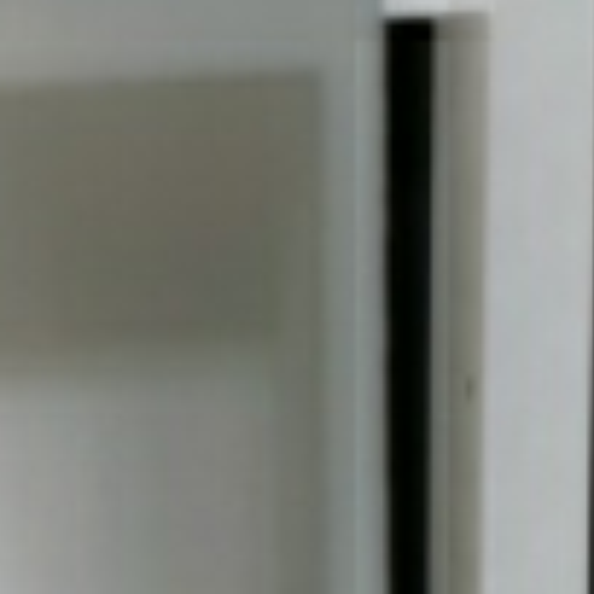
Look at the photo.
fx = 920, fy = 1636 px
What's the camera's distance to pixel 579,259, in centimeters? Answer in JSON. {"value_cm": 16.5}
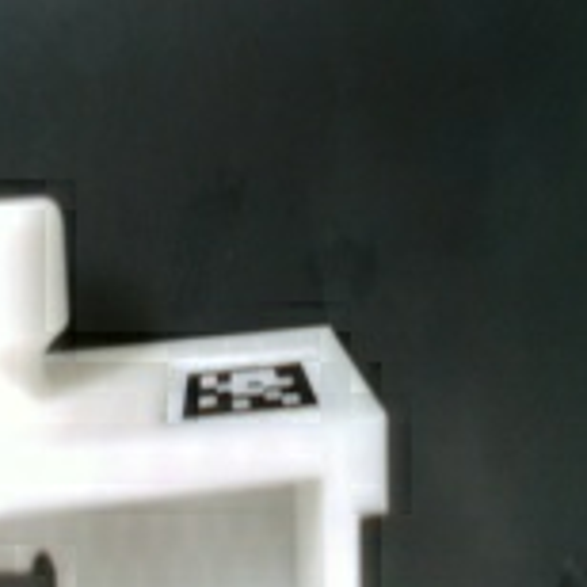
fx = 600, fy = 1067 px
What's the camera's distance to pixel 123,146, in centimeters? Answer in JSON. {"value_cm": 11.4}
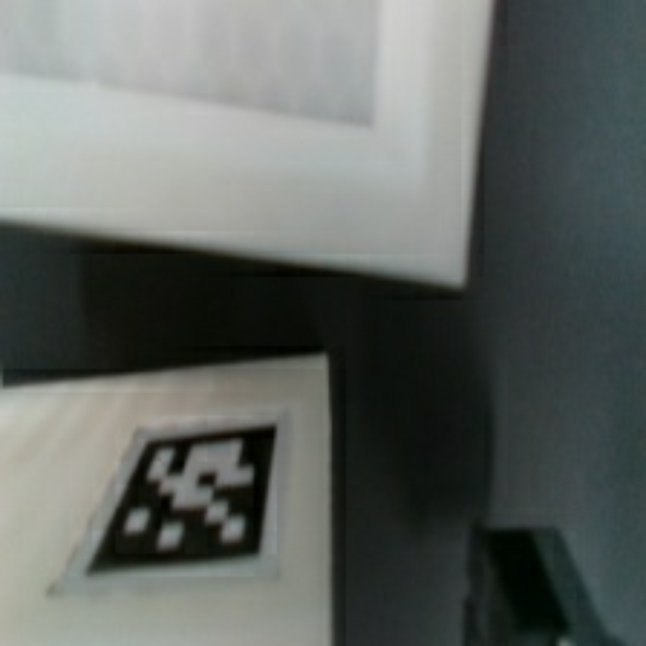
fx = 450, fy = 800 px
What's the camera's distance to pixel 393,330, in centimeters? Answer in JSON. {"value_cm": 8.5}
